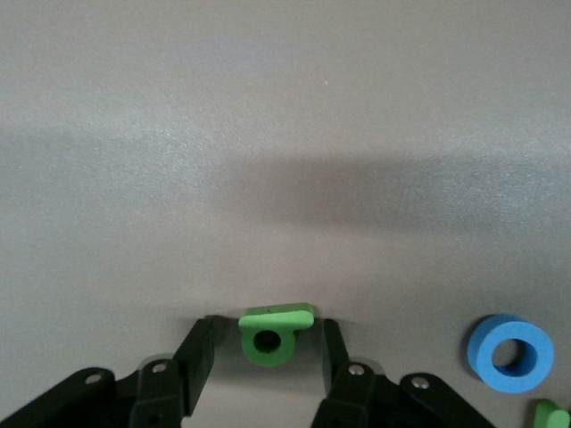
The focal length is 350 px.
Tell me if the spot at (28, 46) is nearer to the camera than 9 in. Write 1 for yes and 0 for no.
1
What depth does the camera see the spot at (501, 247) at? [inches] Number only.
5.8
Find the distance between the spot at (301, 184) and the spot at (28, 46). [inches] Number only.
5.0
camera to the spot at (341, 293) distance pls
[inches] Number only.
6.0
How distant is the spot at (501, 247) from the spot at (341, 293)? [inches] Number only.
2.8
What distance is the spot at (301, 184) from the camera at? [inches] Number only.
5.8
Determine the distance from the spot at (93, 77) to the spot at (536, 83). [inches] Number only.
7.2
